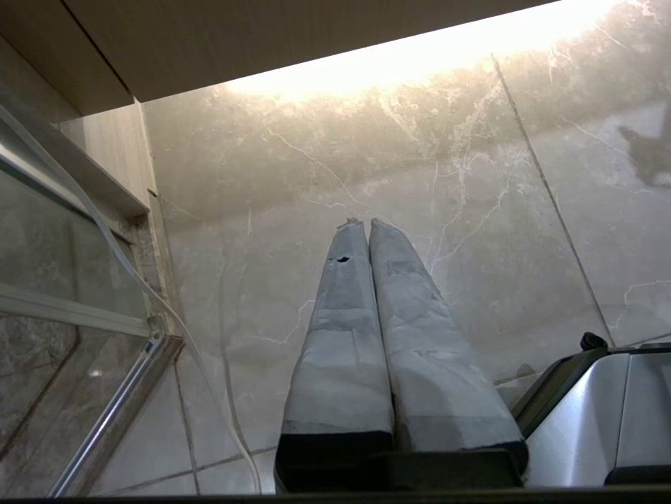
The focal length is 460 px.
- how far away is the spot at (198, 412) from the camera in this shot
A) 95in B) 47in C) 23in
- C) 23in
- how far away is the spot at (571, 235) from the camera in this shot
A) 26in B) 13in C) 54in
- A) 26in
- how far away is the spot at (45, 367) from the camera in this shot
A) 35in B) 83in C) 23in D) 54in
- C) 23in
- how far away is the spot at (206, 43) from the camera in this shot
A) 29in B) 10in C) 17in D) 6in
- C) 17in
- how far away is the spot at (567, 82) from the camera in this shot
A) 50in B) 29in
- B) 29in
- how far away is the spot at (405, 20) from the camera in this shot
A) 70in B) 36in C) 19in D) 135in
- C) 19in
